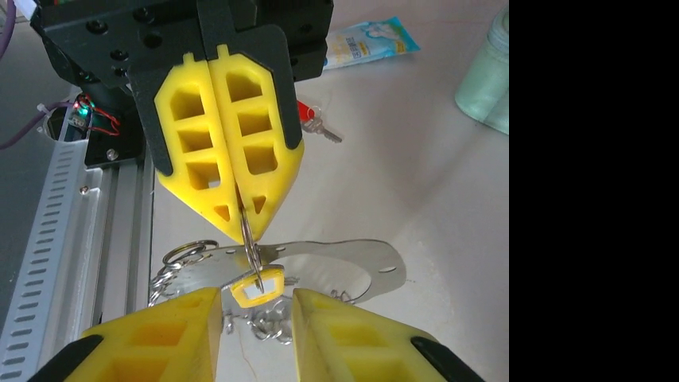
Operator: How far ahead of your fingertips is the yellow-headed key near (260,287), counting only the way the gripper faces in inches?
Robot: 1.0 inches
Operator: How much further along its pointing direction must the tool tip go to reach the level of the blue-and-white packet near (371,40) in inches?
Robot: 15.9 inches
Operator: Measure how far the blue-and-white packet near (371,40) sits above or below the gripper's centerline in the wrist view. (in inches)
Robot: Up by 2.6 inches
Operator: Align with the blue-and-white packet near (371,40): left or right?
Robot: Right
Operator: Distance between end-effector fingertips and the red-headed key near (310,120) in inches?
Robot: 12.3 inches
